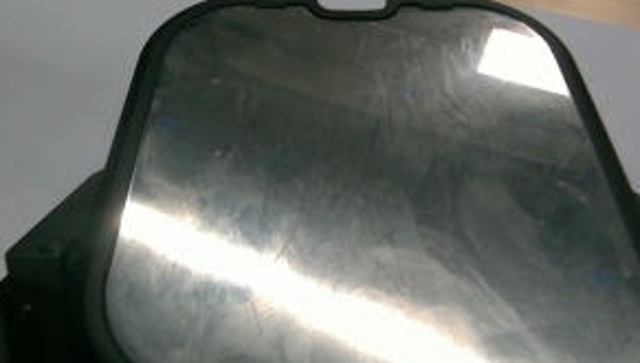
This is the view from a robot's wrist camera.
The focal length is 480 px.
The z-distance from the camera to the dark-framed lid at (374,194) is 6.8 centimetres.
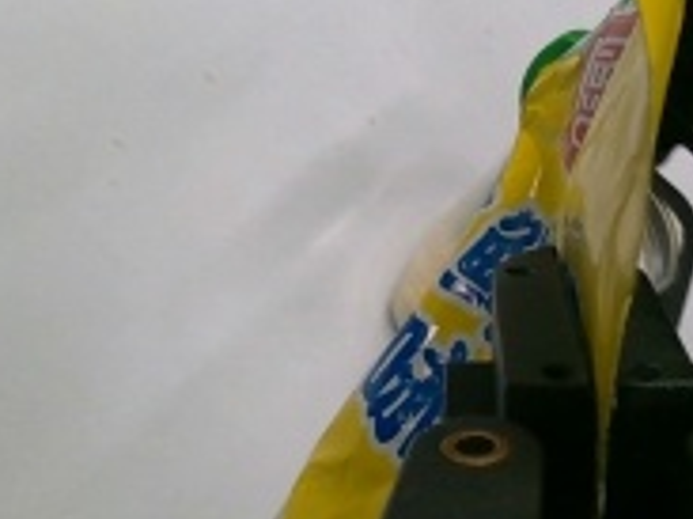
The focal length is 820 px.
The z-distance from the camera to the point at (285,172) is 31.9 centimetres.
